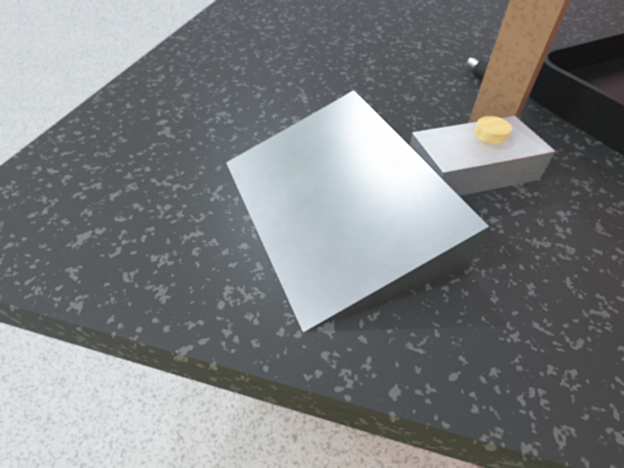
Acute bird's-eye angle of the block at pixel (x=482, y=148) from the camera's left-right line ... 15 deg
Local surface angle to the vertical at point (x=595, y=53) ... 0 deg
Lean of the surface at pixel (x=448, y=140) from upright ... 90 deg
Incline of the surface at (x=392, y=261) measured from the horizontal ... 19 deg
